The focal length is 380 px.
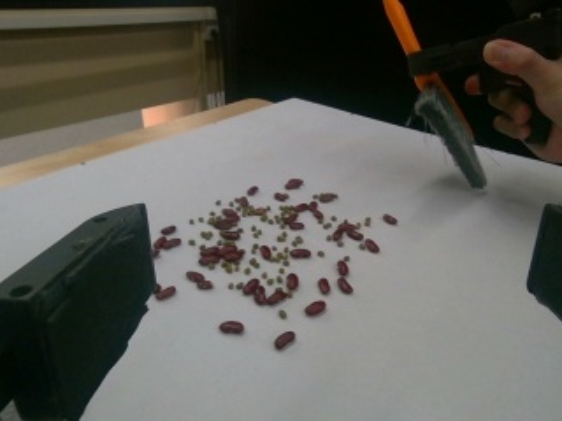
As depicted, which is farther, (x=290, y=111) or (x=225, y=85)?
(x=225, y=85)

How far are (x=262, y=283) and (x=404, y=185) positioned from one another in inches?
8.90

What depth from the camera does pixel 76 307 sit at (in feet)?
0.213

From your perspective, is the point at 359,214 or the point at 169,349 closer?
the point at 169,349

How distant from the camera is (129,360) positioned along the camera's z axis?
223 millimetres

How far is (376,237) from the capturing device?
33.4 cm

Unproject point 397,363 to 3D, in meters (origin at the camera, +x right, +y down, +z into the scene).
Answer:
(0.070, 0.091, 0.223)

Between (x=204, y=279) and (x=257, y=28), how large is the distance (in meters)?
1.132

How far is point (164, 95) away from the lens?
1651 millimetres

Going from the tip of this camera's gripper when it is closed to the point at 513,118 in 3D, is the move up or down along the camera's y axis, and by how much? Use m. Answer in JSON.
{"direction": "up", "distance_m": 0.092}

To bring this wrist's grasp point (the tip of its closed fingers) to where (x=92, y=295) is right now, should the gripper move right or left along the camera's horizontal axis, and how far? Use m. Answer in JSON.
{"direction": "left", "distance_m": 0.049}

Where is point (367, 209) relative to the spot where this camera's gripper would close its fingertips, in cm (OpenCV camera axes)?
(7.1, -0.3, 26.4)

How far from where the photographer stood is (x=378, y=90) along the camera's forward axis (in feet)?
2.944

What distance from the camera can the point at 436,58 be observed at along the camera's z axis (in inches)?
13.82

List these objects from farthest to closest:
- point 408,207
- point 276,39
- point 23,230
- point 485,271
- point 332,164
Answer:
point 276,39 → point 332,164 → point 408,207 → point 23,230 → point 485,271

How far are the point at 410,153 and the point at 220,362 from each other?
1.269 feet

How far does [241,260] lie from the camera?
0.993 feet

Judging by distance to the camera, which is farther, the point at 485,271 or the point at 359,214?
the point at 359,214

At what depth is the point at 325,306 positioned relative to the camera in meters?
0.258

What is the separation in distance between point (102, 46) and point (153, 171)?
3.961ft

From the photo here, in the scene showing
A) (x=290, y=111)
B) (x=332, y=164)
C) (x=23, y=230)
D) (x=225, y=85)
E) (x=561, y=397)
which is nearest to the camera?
(x=561, y=397)

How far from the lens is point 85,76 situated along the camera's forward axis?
1.407 metres

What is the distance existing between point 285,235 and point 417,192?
6.70 inches

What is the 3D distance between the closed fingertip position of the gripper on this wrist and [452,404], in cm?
15.7

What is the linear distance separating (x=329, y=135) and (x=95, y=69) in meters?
1.215

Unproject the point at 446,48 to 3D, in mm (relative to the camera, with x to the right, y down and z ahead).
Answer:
(156, -153, 349)

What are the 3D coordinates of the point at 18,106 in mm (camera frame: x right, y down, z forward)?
(-883, -352, 1322)
